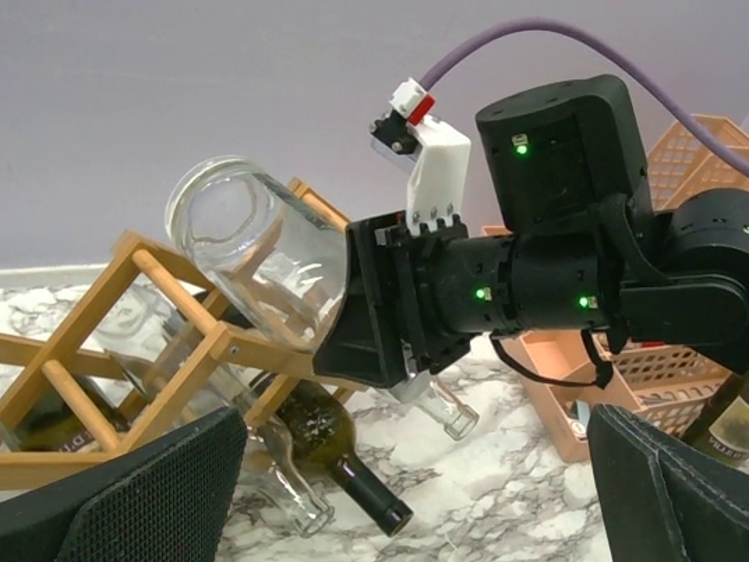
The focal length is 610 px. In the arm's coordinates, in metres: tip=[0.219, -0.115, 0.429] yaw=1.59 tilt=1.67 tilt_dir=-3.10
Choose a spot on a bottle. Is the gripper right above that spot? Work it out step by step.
Bottle: pixel (254, 251)
Spot straight below the gripper: below the image
Error right in the image ≈ -0.086 m
Error up in the image ≈ 0.260 m
Image right, in the arm's axes = (cos(yaw), sin(yaw)) = (cos(1.59), sin(1.59)) = (-0.019, 1.000)
Image up, in the arm's axes = (-sin(yaw), cos(yaw)) = (-1.000, -0.019)
Move = error right · image right + error up · image up = -0.086 · (-0.019, 1.000) + 0.260 · (-1.000, -0.019) = (-0.258, -0.091) m
Goal = tip + move = (0.219, -0.115) + (-0.258, -0.091) = (-0.039, -0.206) m
Length of the move = √((-0.258)² + (-0.091)²) = 0.274 m
Lined up (within 0.02 m)? 0.274 ≥ 0.02, so no
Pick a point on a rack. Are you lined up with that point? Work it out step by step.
Rack: pixel (59, 377)
Spot straight below the gripper: below the image
Error right in the image ≈ -0.203 m
Error up in the image ≈ 0.195 m
Image right, in the arm's axes = (cos(yaw), sin(yaw)) = (cos(1.59), sin(1.59)) = (-0.019, 1.000)
Image up, in the arm's axes = (-sin(yaw), cos(yaw)) = (-1.000, -0.019)
Move = error right · image right + error up · image up = -0.203 · (-0.019, 1.000) + 0.195 · (-1.000, -0.019) = (-0.191, -0.207) m
Goal = tip + move = (0.219, -0.115) + (-0.191, -0.207) = (0.028, -0.322) m
Length of the move = √((-0.191)² + (-0.207)²) = 0.282 m
Lined up (within 0.02 m)? 0.282 ≥ 0.02, so no
